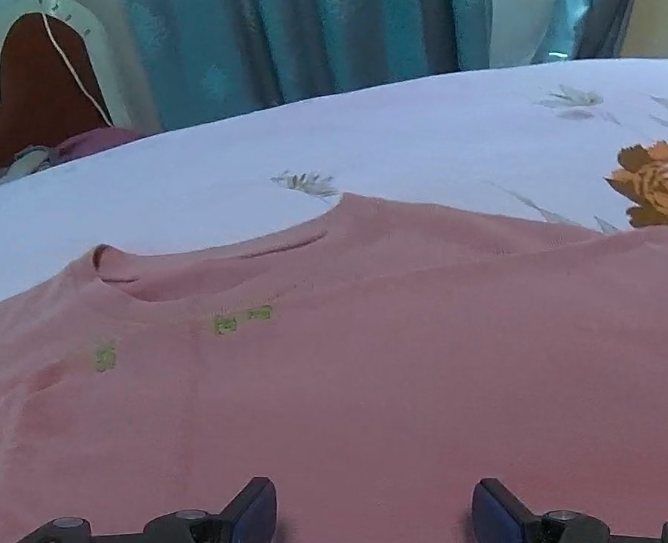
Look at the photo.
farther one between the spot at x=268, y=308 and the spot at x=503, y=363 ... the spot at x=268, y=308
depth reading for the spot at x=266, y=175 ... 42 cm
the spot at x=323, y=346 range from camera ... 25 cm
farther from camera (the spot at x=576, y=32 vs the spot at x=205, y=468) ... the spot at x=576, y=32
line length the spot at x=205, y=468 to the spot at x=576, y=32 ... 129 cm
the spot at x=476, y=355 depth ... 23 cm
the spot at x=476, y=355 to the spot at x=323, y=346 straight line ... 7 cm
